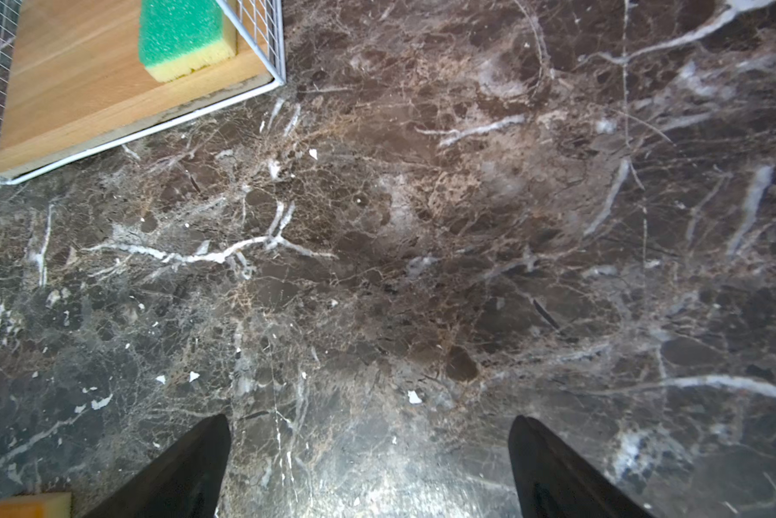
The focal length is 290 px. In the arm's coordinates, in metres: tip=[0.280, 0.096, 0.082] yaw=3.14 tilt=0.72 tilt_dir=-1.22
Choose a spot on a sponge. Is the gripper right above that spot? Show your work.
Sponge: pixel (187, 33)
Spot straight below the gripper: (401, 391)
Gap right in the image ~ -0.134 m
Gap up in the image ~ 0.220 m
Image right, in the arm's axes = (cos(yaw), sin(yaw)) = (cos(3.14), sin(3.14)) = (-1.000, 0.002)
Image up, in the arm's axes = (-sin(yaw), cos(yaw)) = (-0.002, -1.000)
Move = gap right * image right + gap up * image up = -0.134 * (-1.000, 0.002) + 0.220 * (-0.002, -1.000) = (0.134, -0.220) m
Goal = tip + move = (0.280, 0.096) + (0.134, -0.220) = (0.414, -0.124) m
Distance to move = sqrt(0.134**2 + (-0.220)**2) = 0.258 m
Lined up (within 0.02 m)? 0.258 >= 0.02, so no
